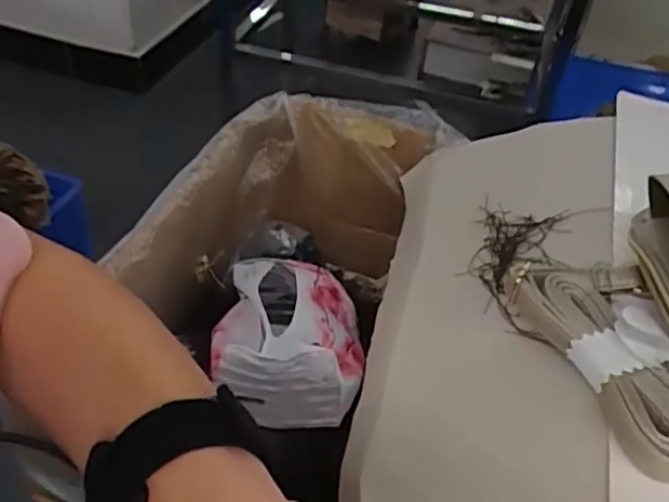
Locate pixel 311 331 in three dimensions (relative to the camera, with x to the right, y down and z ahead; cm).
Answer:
(-1.6, 5.6, 45.9)

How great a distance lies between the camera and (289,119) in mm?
662

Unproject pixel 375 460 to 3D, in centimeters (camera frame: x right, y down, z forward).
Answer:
(2.2, 11.4, 35.7)

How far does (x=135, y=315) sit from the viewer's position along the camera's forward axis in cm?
26.7

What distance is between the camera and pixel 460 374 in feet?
1.22

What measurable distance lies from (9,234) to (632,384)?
29.3 cm

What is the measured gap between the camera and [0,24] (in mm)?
2026

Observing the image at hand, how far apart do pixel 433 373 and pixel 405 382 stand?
0.061 feet

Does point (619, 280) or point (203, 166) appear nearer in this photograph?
point (619, 280)

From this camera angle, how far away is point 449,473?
32.8 centimetres

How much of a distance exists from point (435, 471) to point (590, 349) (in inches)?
3.97

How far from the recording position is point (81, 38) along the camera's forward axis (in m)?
2.01

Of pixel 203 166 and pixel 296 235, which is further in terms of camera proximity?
pixel 296 235

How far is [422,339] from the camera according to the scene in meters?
0.41

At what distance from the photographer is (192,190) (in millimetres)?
528

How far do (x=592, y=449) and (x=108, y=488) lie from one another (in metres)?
0.22

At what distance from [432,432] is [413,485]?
31 millimetres

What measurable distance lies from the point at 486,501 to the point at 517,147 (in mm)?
368

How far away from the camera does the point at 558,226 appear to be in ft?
1.46

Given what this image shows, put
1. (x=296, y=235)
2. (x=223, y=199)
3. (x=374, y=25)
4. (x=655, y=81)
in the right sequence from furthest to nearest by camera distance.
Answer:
(x=374, y=25) → (x=655, y=81) → (x=296, y=235) → (x=223, y=199)

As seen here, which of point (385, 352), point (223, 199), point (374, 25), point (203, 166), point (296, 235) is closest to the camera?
point (385, 352)

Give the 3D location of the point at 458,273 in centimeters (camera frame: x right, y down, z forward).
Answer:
(8.5, 1.5, 45.2)

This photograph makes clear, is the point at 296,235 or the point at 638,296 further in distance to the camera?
the point at 296,235
